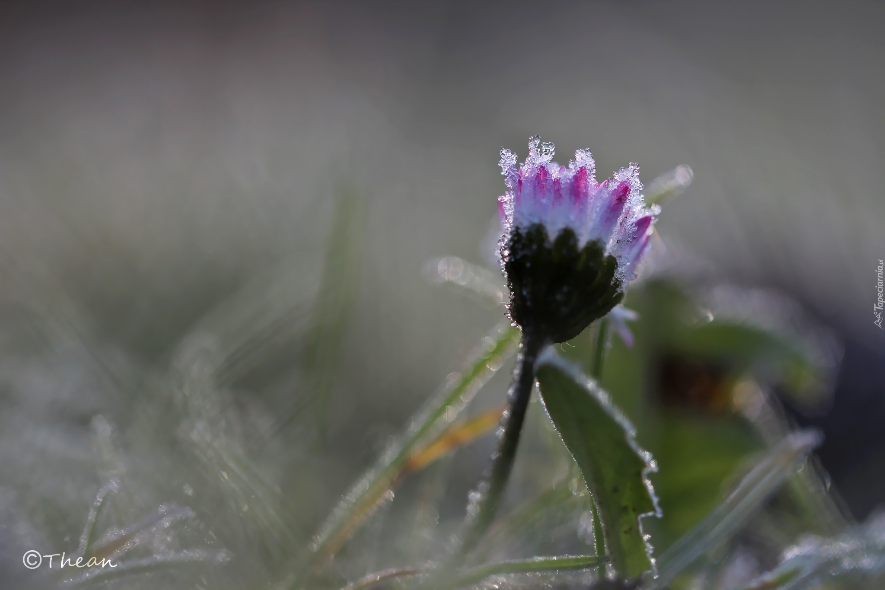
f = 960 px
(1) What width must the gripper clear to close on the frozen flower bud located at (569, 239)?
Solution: 1.0cm
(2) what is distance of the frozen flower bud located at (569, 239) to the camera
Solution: 6.5cm
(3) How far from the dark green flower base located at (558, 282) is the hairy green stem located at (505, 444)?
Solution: 1.2cm
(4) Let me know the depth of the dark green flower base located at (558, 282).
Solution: 6.5cm
